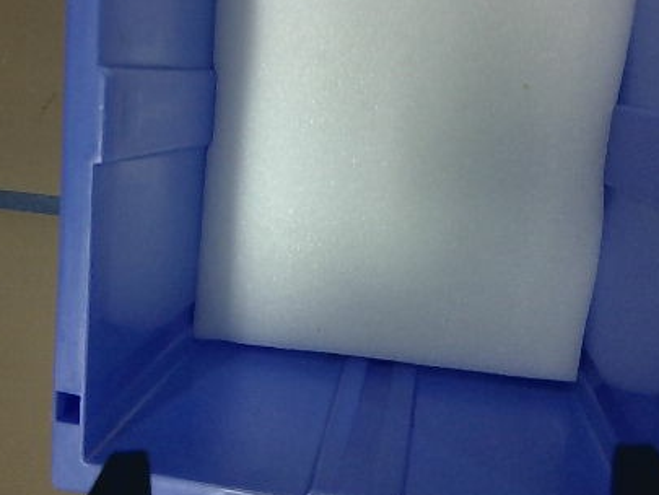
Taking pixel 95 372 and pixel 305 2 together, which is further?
pixel 305 2

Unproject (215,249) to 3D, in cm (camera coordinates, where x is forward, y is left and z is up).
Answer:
(34.0, 5.1, -0.1)

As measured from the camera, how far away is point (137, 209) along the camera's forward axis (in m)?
0.268

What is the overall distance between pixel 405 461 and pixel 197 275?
0.130m

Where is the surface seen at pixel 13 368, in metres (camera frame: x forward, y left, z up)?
(0.409, 0.170, -0.065)

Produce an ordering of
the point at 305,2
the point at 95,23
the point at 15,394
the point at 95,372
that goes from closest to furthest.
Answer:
the point at 95,23 → the point at 95,372 → the point at 305,2 → the point at 15,394

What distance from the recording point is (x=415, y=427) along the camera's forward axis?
29.4cm

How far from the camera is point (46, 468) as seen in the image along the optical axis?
1.373 feet

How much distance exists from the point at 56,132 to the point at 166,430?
0.588 ft

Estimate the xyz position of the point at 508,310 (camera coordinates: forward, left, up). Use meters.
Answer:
(0.329, -0.077, -0.027)

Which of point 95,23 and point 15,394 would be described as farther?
point 15,394

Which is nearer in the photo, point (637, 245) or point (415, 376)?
point (637, 245)

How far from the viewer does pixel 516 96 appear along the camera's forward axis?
311 millimetres

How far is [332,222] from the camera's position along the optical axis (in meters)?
0.331

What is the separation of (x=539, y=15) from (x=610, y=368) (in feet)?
0.468

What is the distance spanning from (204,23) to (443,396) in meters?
0.185

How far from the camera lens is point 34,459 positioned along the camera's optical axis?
419mm

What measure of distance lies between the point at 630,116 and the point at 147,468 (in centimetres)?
22.3

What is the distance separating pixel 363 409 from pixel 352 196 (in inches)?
3.54

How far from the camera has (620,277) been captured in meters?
0.287

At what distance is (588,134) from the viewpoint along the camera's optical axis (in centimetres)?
31.0

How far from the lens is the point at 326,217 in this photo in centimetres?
33.1

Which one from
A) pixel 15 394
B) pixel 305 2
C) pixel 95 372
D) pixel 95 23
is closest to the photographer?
pixel 95 23
